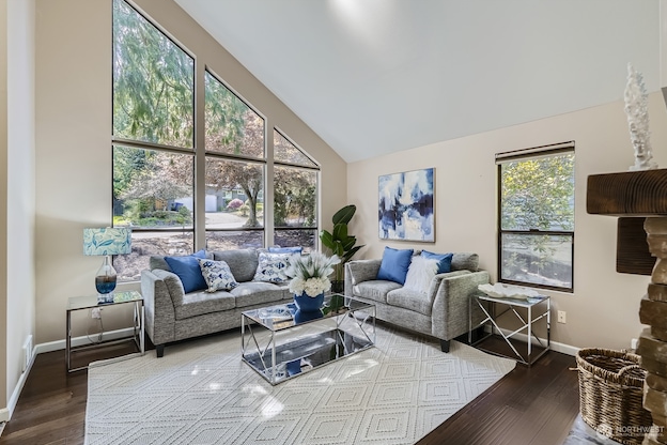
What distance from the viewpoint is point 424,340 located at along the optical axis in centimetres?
337

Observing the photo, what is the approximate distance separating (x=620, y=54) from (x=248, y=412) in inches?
148

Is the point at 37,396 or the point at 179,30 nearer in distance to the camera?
the point at 37,396

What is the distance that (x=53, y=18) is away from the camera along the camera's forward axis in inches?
125

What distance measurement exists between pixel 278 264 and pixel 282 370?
5.28ft

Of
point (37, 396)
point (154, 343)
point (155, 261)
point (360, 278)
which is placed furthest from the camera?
point (360, 278)

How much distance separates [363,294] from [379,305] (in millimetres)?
289

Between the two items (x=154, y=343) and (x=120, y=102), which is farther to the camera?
(x=120, y=102)

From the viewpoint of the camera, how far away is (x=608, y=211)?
0.70m

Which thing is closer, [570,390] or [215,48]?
[570,390]

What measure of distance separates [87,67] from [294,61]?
2251mm

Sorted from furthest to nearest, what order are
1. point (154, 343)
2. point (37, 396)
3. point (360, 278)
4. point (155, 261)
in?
1. point (360, 278)
2. point (155, 261)
3. point (154, 343)
4. point (37, 396)

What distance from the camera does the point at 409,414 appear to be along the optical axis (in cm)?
212

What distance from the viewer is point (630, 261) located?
1.03 m

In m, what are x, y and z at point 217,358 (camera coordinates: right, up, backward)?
(-1.07, -1.26, -2.94)

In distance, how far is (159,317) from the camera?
116 inches

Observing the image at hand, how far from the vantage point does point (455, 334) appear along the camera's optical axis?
3109 millimetres

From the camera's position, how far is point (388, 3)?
9.28 ft

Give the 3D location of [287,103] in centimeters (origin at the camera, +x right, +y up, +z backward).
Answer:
(-72, 184, -490)

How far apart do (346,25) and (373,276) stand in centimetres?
292

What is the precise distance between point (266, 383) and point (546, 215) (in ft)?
10.2

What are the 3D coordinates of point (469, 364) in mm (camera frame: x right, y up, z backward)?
(1214, -1259, -2832)

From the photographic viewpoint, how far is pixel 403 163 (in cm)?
457
